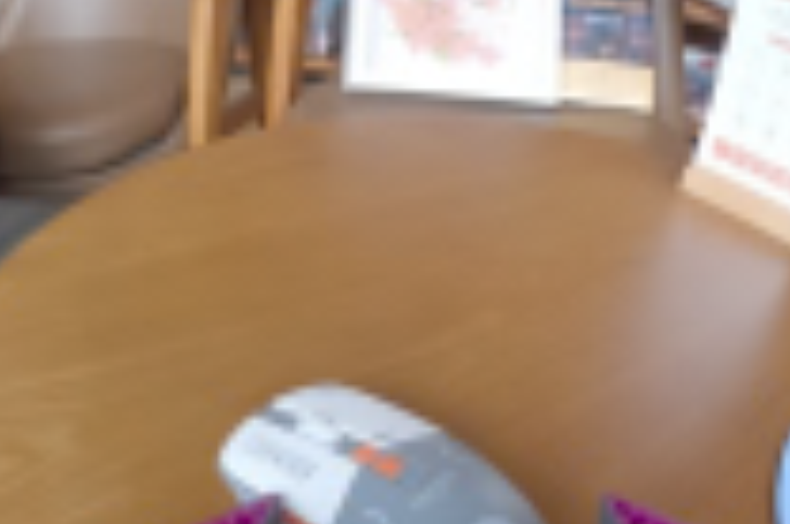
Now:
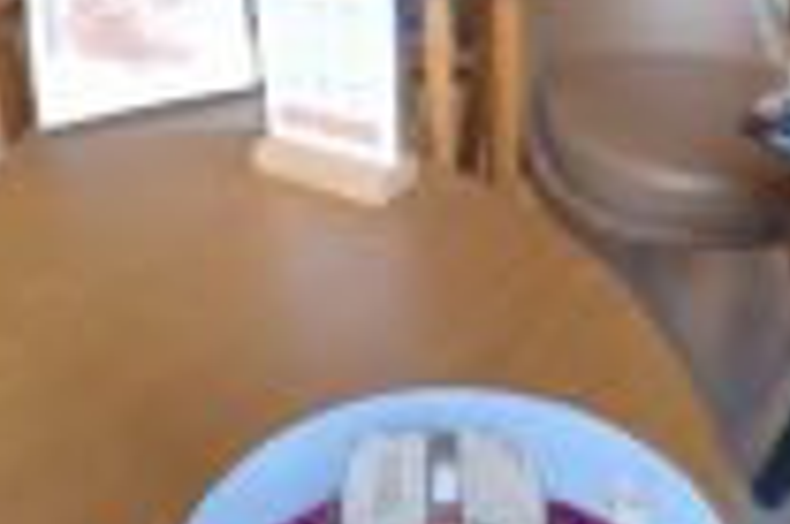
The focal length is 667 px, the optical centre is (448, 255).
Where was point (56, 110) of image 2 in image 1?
[365, 74]
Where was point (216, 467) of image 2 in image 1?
[770, 425]
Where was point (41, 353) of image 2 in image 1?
[558, 304]
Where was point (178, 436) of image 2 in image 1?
[730, 398]
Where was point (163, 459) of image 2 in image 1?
[726, 414]
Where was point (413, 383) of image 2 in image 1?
out of view
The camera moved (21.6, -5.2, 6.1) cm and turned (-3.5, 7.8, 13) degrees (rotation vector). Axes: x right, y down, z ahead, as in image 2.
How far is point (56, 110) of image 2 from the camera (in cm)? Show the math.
Match in image 1: (365, 74)
Lens distortion: too large to triangulate
Depth by eye: about 70.6 cm
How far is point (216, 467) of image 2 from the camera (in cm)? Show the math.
Match in image 1: (770, 425)
Lens distortion: too large to triangulate
Depth by eye: about 24.2 cm
